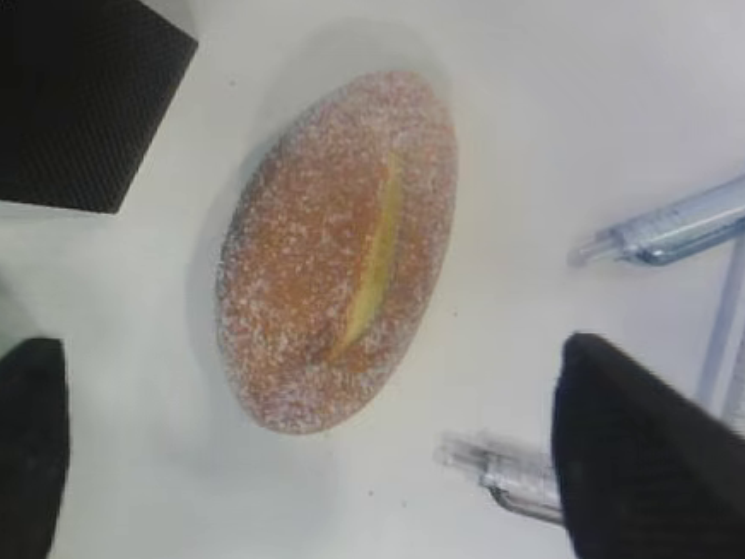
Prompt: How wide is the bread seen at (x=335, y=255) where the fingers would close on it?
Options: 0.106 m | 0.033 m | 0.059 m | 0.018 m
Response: 0.059 m

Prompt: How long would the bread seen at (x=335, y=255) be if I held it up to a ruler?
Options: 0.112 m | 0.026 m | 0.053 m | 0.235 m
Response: 0.112 m

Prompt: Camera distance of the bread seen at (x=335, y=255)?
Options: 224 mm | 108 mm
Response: 224 mm

